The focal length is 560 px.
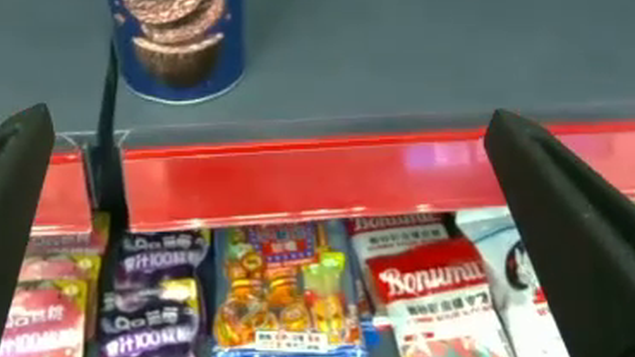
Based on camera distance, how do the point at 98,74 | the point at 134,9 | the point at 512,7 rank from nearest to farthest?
the point at 134,9, the point at 98,74, the point at 512,7

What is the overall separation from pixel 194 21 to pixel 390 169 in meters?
0.110

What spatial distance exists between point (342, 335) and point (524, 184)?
1.648 ft

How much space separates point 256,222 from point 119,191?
0.067 meters

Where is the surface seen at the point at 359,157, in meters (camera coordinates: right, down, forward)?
(0.018, -0.010, 0.260)

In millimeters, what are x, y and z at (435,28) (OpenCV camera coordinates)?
(64, -83, 321)

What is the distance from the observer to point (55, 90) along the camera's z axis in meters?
0.260

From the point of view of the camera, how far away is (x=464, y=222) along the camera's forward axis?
0.689 metres

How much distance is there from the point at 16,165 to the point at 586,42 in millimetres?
307

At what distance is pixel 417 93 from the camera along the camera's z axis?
0.280 meters

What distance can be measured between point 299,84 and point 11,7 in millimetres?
180

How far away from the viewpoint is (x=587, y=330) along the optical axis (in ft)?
0.336

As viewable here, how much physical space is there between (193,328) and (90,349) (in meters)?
0.109

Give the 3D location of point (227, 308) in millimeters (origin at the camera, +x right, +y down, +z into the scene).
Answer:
(-96, 138, 597)

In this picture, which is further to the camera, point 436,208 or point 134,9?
point 436,208

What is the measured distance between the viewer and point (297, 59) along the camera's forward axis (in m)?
0.290

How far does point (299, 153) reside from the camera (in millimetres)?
254

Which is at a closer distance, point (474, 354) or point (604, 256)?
point (604, 256)

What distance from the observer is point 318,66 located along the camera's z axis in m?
0.287

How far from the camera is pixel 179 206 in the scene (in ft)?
0.829

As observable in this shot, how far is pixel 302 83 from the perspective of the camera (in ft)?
0.908

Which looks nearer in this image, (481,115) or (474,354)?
(481,115)

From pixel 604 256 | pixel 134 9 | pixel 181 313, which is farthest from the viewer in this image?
pixel 181 313
